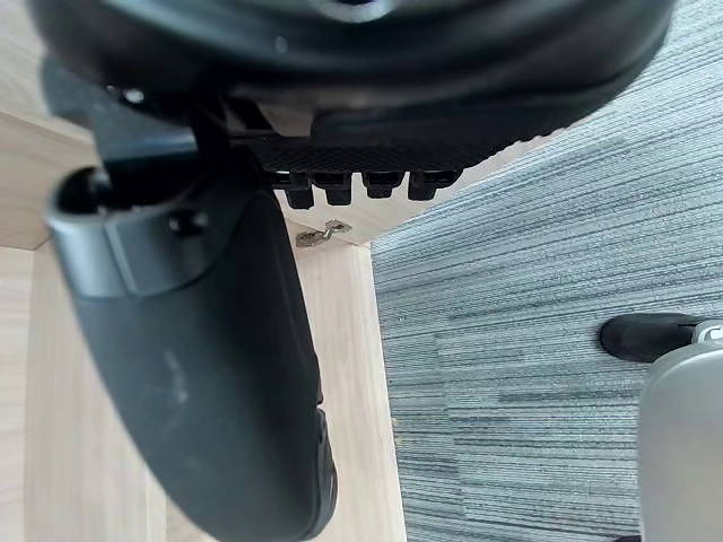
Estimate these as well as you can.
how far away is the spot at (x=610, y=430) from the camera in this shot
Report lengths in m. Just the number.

0.498

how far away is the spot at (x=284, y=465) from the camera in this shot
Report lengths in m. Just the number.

0.074

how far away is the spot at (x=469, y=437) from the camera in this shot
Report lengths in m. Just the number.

0.607

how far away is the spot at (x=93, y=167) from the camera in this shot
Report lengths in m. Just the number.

0.053

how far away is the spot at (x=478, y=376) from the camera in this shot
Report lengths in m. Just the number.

0.610

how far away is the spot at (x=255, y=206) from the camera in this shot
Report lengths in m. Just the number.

0.060

